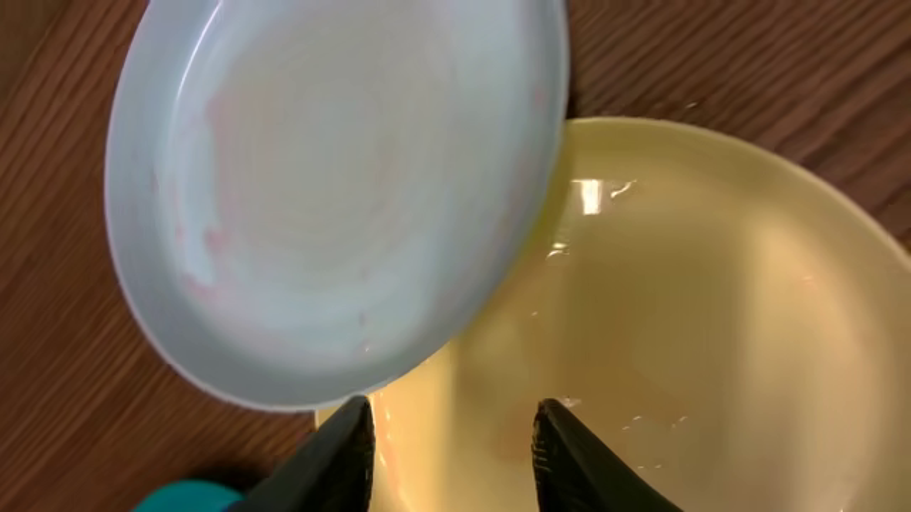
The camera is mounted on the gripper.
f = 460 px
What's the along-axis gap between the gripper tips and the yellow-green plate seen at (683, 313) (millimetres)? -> Close to 53 millimetres.
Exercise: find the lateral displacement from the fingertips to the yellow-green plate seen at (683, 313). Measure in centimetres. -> 7.3 centimetres right, approximately.
